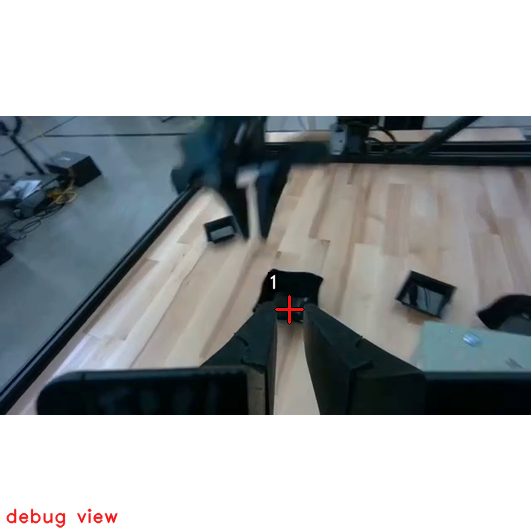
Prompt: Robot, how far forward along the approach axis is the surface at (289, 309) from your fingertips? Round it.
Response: The surface at (289, 309) is 10 in ahead.

